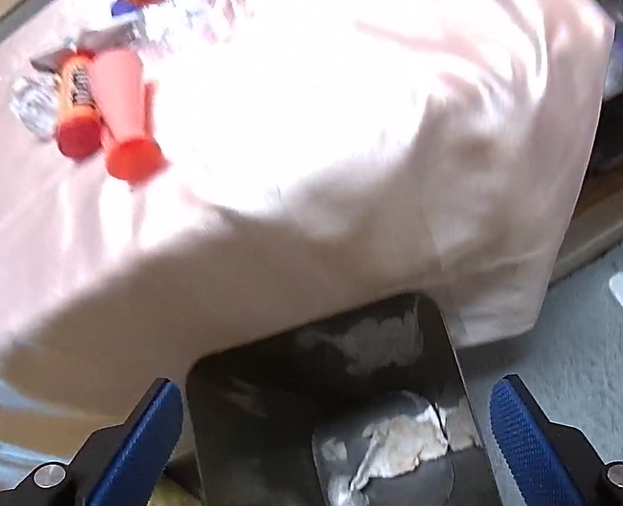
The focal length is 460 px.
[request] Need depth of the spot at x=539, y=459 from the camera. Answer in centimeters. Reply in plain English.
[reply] 7.9 centimetres, roughly.
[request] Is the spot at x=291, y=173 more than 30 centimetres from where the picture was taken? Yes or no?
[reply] No.
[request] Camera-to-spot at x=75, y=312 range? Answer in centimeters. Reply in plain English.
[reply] Approximately 20.0 centimetres.
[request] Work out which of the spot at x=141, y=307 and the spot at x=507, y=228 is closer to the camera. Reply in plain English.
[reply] It's the spot at x=141, y=307.
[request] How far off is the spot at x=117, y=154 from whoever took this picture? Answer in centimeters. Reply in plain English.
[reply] Roughly 19.8 centimetres.
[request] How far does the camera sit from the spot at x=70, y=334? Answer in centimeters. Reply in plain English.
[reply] I'd say 20.9 centimetres.
